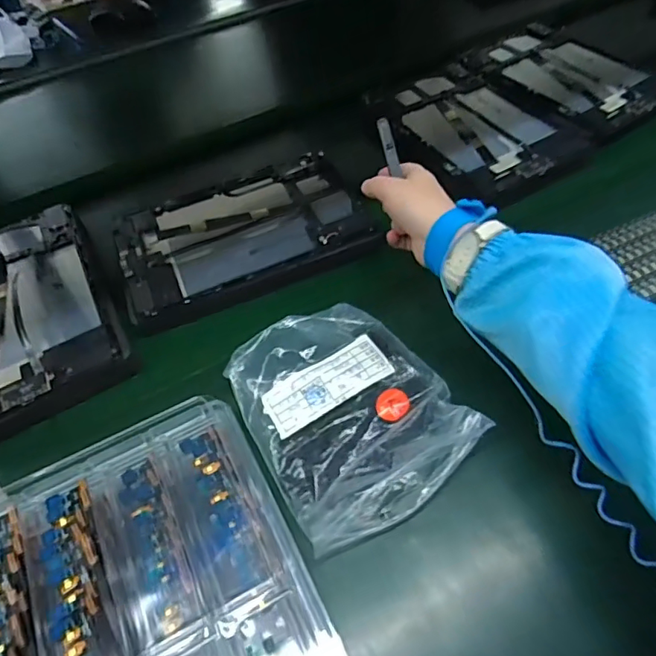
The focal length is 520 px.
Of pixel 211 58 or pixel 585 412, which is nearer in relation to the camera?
pixel 585 412

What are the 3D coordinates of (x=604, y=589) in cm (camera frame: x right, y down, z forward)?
(16.7, 15.8, 31.0)

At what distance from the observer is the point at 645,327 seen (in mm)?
276

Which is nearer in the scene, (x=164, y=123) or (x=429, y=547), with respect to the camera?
(x=429, y=547)

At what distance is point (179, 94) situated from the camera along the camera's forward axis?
3.843 ft

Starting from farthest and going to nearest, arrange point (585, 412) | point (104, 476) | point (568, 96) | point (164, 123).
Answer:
point (164, 123), point (568, 96), point (104, 476), point (585, 412)

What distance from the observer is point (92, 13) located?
84.0cm

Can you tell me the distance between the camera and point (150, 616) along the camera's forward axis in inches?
12.16

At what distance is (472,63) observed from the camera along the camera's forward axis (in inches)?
25.92

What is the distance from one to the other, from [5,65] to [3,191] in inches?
8.34

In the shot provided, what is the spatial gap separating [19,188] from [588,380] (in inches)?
38.20

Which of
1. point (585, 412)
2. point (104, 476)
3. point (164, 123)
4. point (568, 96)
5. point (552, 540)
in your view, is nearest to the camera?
point (585, 412)

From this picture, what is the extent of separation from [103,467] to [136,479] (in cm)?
2.3

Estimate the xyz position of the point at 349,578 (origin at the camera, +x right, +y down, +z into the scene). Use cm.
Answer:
(1.4, 15.8, 33.3)

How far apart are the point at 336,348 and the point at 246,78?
1.066 metres

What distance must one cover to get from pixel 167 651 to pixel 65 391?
22.0 centimetres

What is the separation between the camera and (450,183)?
0.528 metres

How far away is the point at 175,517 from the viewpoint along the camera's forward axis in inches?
13.43

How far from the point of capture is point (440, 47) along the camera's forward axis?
3.806 feet

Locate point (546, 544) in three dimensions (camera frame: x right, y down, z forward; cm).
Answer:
(13.8, 13.7, 32.6)

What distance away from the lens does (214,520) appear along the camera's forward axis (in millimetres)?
337

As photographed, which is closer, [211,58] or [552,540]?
[552,540]

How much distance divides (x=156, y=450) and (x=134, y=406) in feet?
0.225
